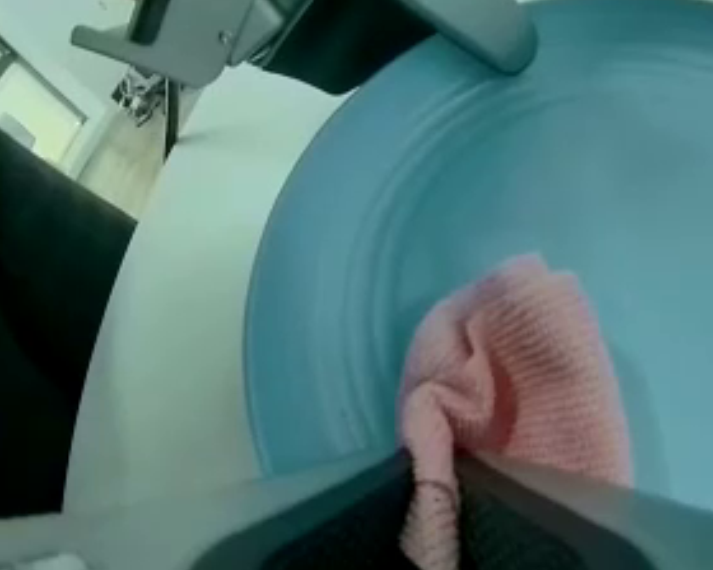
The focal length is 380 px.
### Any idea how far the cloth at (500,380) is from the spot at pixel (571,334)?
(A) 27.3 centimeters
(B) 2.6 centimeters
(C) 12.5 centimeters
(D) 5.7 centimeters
(B) 2.6 centimeters

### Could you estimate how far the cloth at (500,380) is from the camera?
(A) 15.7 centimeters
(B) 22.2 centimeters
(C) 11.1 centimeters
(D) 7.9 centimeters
(C) 11.1 centimeters

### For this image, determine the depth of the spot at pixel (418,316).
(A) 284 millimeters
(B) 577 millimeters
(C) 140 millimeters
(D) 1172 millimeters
(C) 140 millimeters

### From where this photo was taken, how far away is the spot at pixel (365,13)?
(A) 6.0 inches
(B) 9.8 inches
(A) 6.0 inches

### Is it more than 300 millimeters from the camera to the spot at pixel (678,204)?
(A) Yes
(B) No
(B) No

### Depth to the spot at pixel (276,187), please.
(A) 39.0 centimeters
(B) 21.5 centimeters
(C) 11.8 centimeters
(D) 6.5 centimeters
(B) 21.5 centimeters

